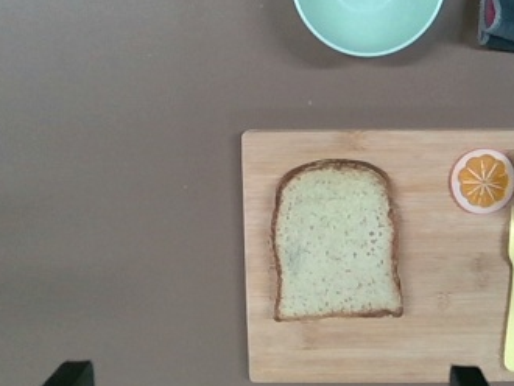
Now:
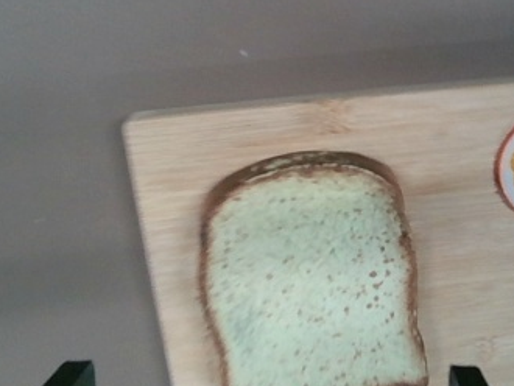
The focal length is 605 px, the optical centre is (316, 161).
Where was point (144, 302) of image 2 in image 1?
[236, 244]
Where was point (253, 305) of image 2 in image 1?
[300, 245]
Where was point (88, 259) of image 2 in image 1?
[208, 212]
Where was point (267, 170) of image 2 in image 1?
[316, 164]
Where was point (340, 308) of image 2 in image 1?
[351, 253]
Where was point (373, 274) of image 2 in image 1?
[371, 233]
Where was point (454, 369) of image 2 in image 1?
on the gripper
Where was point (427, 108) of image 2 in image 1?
[409, 140]
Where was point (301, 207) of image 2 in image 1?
[333, 191]
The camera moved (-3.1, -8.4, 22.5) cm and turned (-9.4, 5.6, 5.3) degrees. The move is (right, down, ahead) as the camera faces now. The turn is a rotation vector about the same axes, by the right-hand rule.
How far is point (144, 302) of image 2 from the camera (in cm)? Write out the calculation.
Same point in image 1: (236, 244)
Lens distortion: small
Corrected for the turn = (236, 244) rotated by (9.4, -5.6, -5.3) degrees = (179, 155)
Parallax in y = 155 − 302 = -147 px
Pixels from centre = 155 − 161 = -6 px
Depth = (focal length × move down − pixels from centre × move ahead) ÷ parallax = (605 × (-8.4) − (-6) × 22.5) ÷ (-147) = (-5082 − (-135)) ÷ (-147) = -4947 ÷ (-147) = 33.7 cm
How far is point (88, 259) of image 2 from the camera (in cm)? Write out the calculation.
Same point in image 1: (208, 212)
Lens distortion: small
Corrected for the turn = (208, 212) rotated by (9.4, -5.6, -5.3) degrees = (147, 125)
Parallax in y = 125 − 259 = -134 px
Pixels from centre = 125 − 161 = -36 px
Depth = (focal length × move down − pixels from centre × move ahead) ÷ parallax = (605 × (-8.4) − (-36) × 22.5) ÷ (-134) = (-5082 − (-810)) ÷ (-134) = -4272 ÷ (-134) = 31.9 cm
